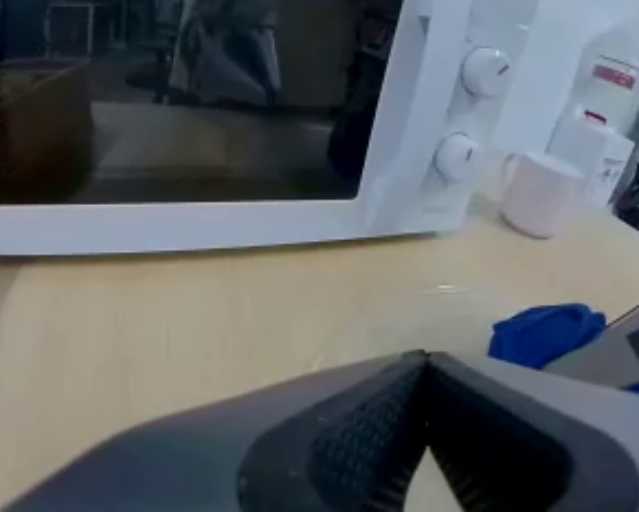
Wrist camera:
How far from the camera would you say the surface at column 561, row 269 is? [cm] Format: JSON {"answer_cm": 30.7}
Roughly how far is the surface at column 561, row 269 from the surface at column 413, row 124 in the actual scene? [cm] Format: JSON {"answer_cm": 25.1}
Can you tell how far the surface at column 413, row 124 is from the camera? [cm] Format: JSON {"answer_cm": 20.9}
